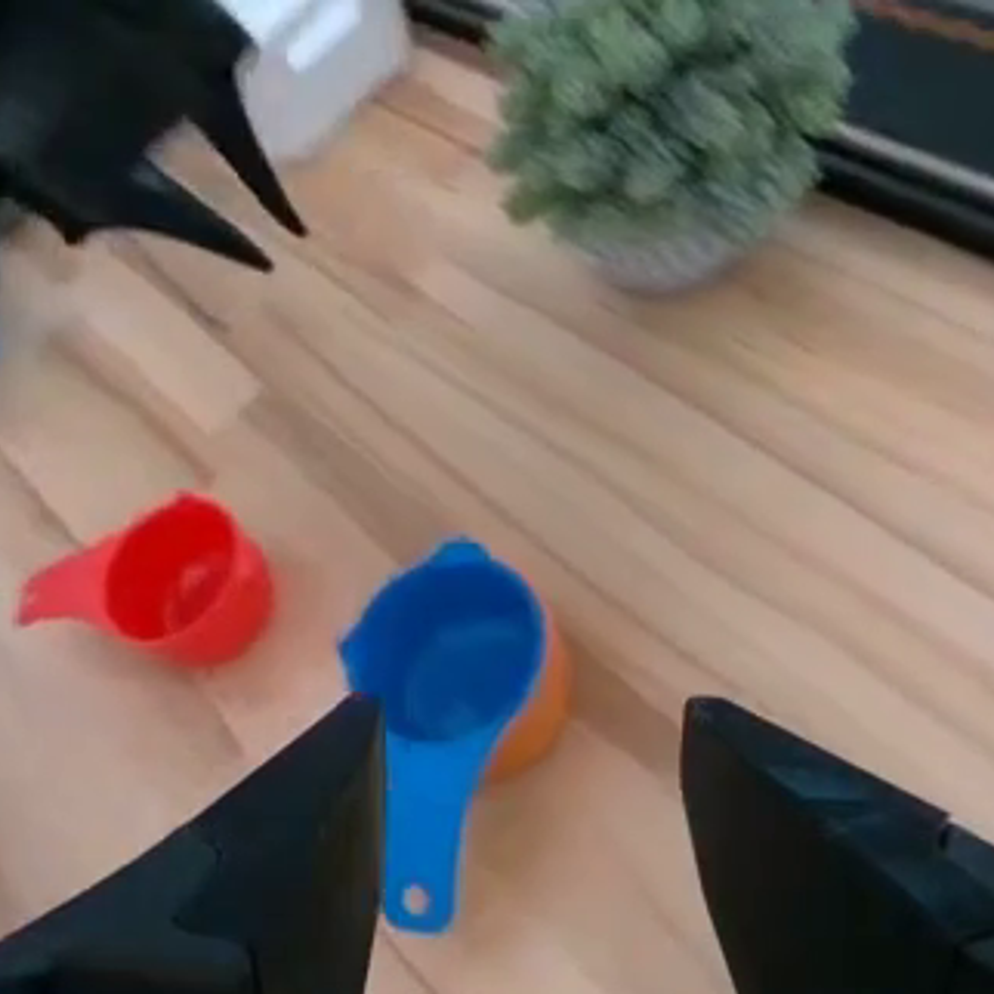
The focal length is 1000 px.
If the gripper were directly over the red cup but should be over the green spiky plant, which way should it shift to correct the error, right or left?
(A) right
(B) left
(A)
The red cup should sit in the middle of the final image. Adding canvas is not allowed, only trimming: which side, left or right?
(A) left
(B) right
(B)
If a printer prints this photo starting from its top edge, which of the red cup or the green spiky plant gets printed first?
(A) the red cup
(B) the green spiky plant
(B)
Does the green spiky plant come after or before the image centre in a right-to-left scan?
(A) before
(B) after
(A)
